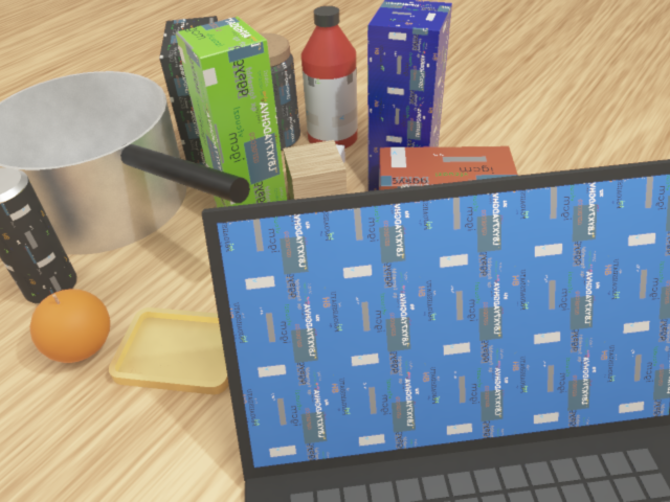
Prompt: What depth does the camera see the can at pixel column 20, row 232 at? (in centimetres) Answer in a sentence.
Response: Its depth is about 50.7 cm.

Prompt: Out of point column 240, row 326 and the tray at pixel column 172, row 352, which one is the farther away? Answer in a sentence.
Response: My answer is the tray at pixel column 172, row 352.

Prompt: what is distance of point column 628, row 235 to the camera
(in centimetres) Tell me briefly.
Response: Around 39.4 cm.

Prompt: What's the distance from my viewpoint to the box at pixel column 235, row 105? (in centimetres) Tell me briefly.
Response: 52.9 cm, roughly.

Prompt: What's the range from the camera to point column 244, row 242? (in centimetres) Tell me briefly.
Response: 37.2 cm from the camera.

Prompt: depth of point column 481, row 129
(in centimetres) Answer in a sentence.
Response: The depth is 76.9 cm.

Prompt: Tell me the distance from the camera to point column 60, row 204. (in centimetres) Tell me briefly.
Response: About 57.2 cm.

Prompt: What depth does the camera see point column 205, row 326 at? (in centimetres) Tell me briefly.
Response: Somewhere near 53.9 cm.

